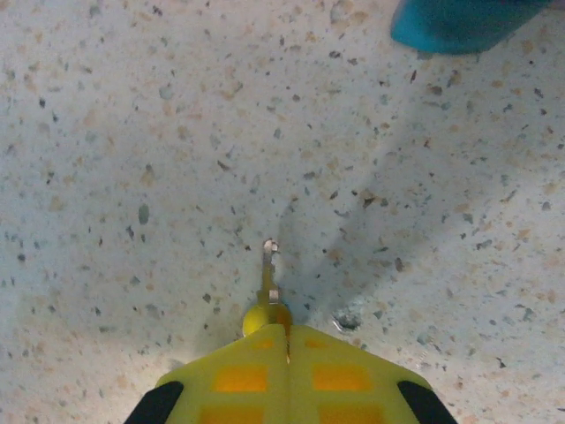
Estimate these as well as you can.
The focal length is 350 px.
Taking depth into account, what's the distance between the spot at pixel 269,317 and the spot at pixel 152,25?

About 8.3 cm.

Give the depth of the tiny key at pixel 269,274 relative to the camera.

About 9.6 cm.

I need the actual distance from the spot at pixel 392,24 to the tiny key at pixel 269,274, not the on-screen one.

About 7.0 cm.

